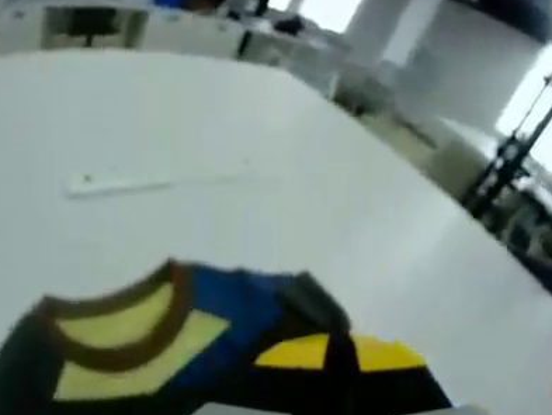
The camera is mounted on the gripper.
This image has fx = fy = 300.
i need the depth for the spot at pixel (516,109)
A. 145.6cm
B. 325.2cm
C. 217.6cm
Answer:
B
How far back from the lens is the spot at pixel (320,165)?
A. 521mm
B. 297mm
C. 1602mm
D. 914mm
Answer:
A
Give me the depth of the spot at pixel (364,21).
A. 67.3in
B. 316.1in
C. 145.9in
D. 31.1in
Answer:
C
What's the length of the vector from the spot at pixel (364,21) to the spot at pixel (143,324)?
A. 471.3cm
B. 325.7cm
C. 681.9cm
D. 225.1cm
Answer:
A
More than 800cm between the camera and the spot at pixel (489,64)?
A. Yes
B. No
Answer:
B
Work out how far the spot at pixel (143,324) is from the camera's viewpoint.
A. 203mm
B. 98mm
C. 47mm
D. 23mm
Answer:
A
